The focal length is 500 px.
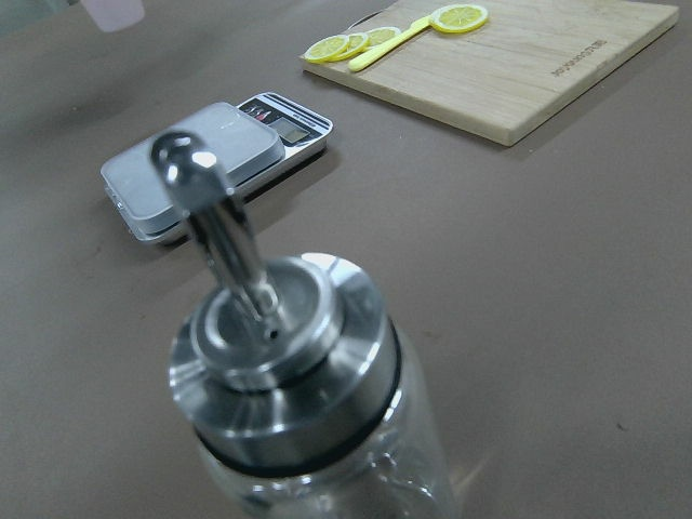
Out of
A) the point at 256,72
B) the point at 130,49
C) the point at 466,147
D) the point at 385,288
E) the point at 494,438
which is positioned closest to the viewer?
the point at 494,438

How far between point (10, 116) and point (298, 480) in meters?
0.913

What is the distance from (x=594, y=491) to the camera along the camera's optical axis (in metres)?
0.220

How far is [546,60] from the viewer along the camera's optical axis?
458 mm

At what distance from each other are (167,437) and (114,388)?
0.211ft

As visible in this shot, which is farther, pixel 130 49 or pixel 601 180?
pixel 130 49

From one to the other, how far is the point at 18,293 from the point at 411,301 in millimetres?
353

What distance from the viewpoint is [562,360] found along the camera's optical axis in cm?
26.7

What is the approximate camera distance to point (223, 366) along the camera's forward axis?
0.334 feet

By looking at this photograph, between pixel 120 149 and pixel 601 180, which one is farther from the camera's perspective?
pixel 120 149

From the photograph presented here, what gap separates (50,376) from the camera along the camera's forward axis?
0.358 metres

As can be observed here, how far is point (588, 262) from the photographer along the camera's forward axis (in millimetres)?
308

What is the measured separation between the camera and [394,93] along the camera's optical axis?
49.6 cm

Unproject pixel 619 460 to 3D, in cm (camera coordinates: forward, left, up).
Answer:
(22.6, -12.3, -9.2)

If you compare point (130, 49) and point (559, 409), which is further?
point (130, 49)

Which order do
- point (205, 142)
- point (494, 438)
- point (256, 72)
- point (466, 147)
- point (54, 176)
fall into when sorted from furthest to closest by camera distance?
point (256, 72)
point (54, 176)
point (205, 142)
point (466, 147)
point (494, 438)

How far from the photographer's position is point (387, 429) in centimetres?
11.3

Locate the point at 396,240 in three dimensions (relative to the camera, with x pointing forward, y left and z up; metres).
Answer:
(0.365, -0.036, 0.013)

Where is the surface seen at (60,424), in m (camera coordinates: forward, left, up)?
(0.324, 0.187, -0.108)

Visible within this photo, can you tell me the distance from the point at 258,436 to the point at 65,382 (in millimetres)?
313

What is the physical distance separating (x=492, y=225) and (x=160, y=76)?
0.605 metres

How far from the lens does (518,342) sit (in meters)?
0.282

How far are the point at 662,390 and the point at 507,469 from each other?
0.085m
